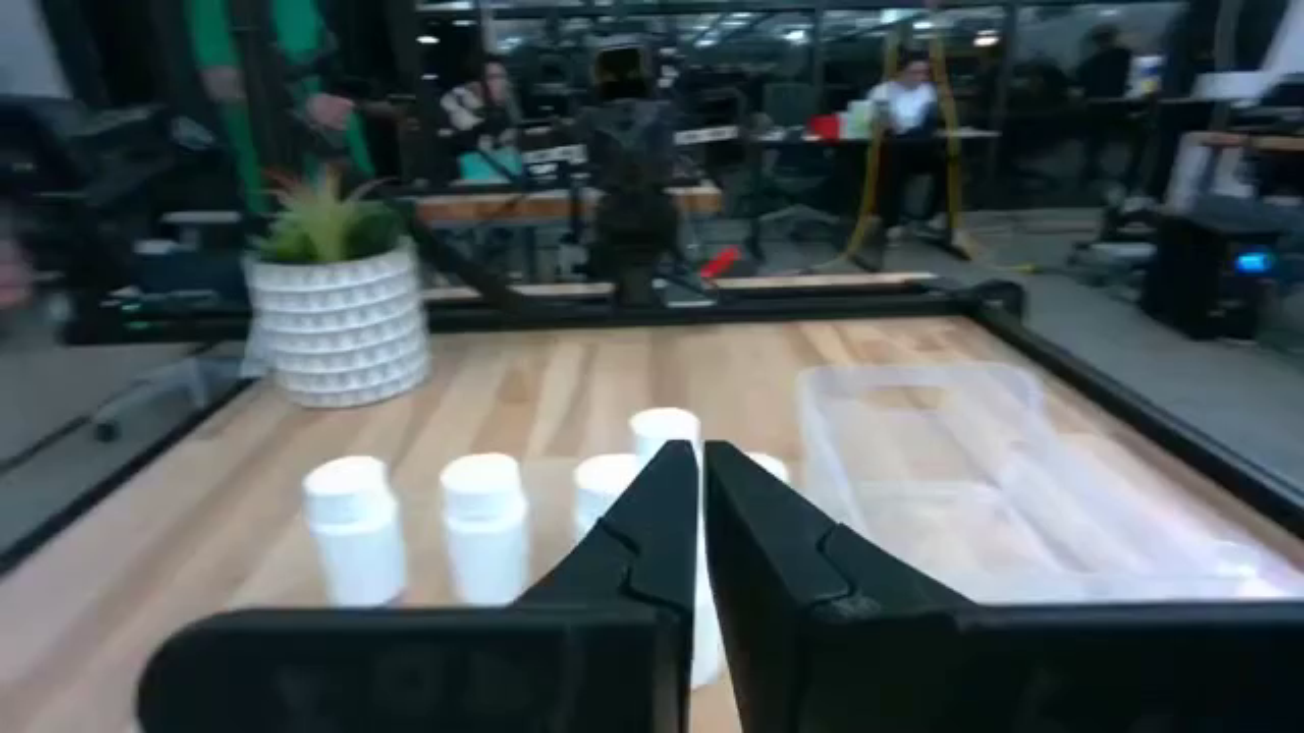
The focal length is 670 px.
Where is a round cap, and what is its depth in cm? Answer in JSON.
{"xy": [481, 477], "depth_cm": 32.1}
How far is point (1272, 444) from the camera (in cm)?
215.9
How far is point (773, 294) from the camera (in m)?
0.808
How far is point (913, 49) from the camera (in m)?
4.320
